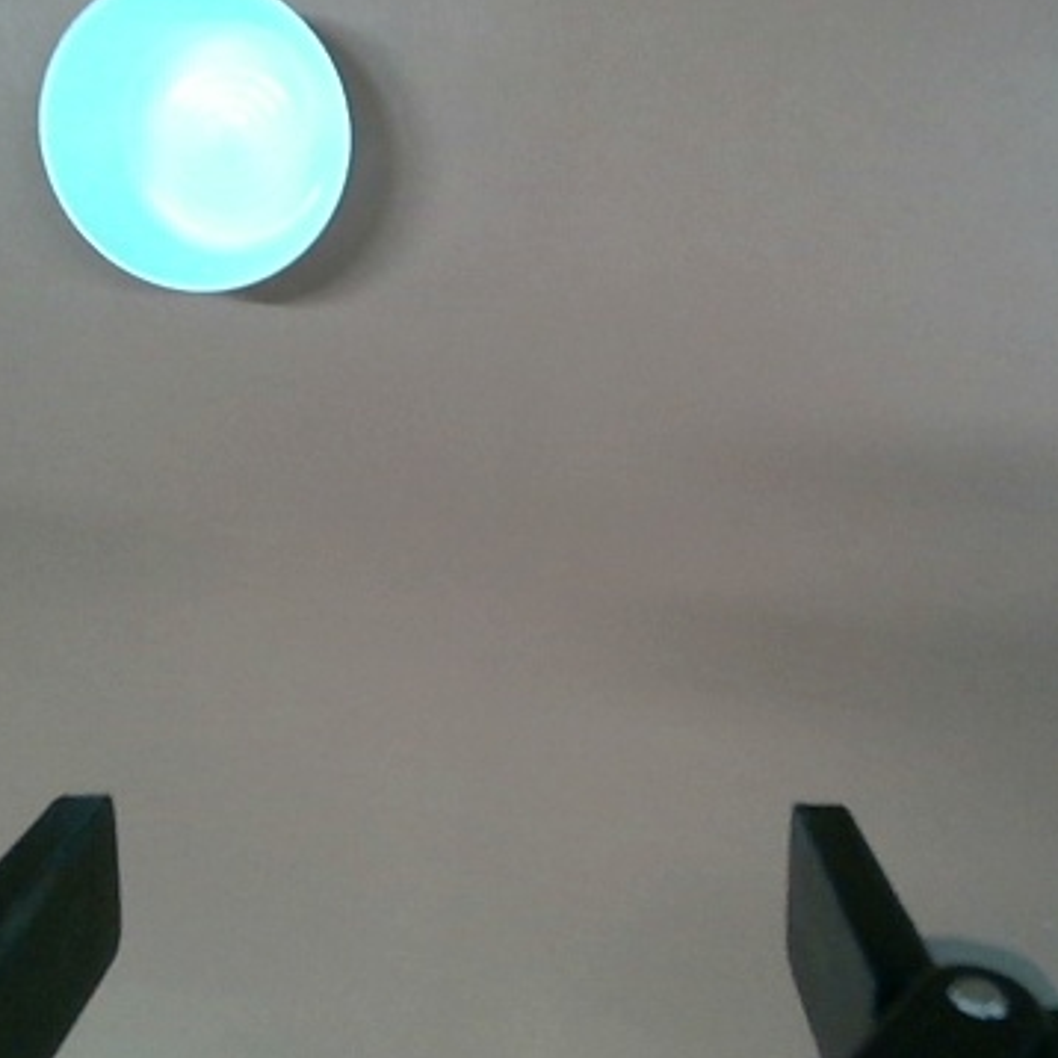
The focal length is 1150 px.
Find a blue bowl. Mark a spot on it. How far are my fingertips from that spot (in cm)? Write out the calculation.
Where the fingertips would meet: at (464, 828), depth ≈ 16.4 cm
Blue bowl: at (193, 104), depth ≈ 46.8 cm
Forward = object depth − fingertip depth = 46.8 − 16.4 = 30.4 cm
Right of the fingertips ≈ -13.1 cm
Down from the fingertips ≈ -18.6 cm
Distance = √(forward² + right² + down²) = √(30.4² + (-13.1)² + (-18.6)²) = 38.0 cm
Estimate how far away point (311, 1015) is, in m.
0.56
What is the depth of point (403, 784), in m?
0.53
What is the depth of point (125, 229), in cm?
46.4
